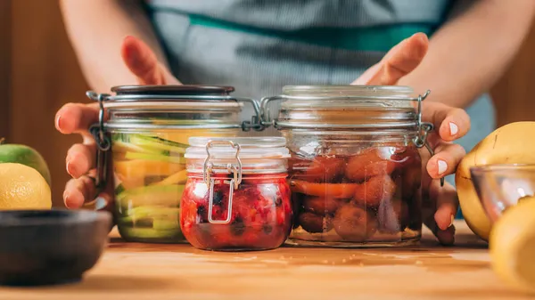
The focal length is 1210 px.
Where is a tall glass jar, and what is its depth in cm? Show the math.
Pixel: (353, 164)
Endpoints: (333, 85), (373, 246)
Size in pixels = √((373 - 333)² + (246 - 85)²) = 166 px
True size ≈ 12.3 cm
Depth = focal length · true size / size in pixels = 1210 · 12.3 / 166 = 89.7 cm
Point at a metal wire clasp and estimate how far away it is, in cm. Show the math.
Pixel: (100, 141)
Endpoints: (98, 93), (102, 189)
Size in pixels = √((102 - 98)² + (189 - 93)²) = 96 px
True size ≈ 7.6 cm
Depth = focal length · true size / size in pixels = 1210 · 7.6 / 96 = 95.8 cm
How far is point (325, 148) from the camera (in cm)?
89.6
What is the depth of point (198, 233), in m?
0.86
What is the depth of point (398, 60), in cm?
94.9
